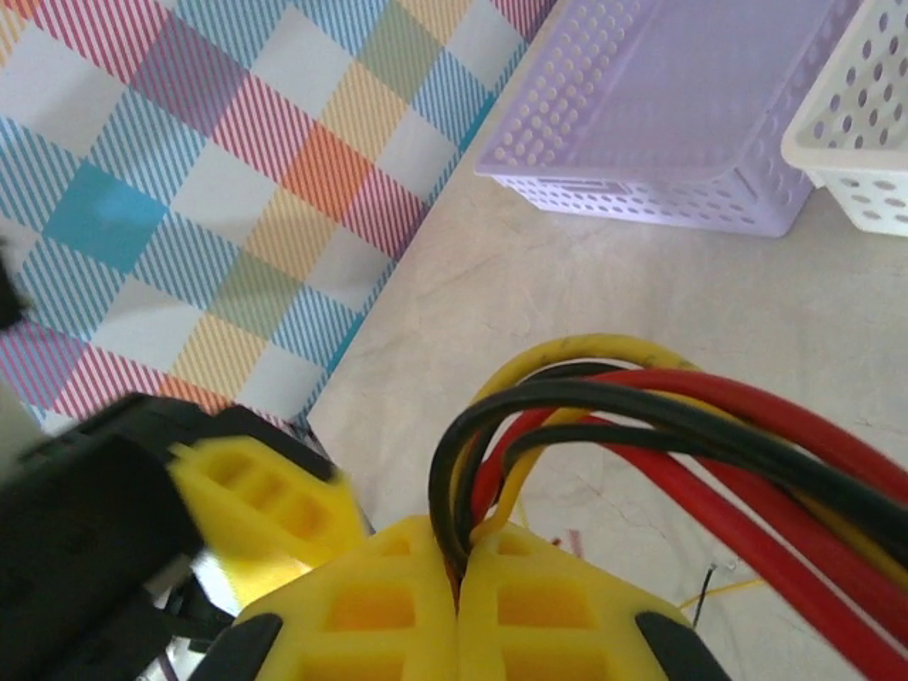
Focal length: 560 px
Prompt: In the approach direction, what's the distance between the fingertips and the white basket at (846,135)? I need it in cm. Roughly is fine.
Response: ~23 centimeters.

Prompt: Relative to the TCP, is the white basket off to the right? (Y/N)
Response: Y.

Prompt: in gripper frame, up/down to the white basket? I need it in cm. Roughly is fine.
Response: Up: 4 centimeters.

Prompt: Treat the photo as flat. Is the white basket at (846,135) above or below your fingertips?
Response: Above.

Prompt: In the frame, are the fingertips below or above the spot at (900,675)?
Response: Above.

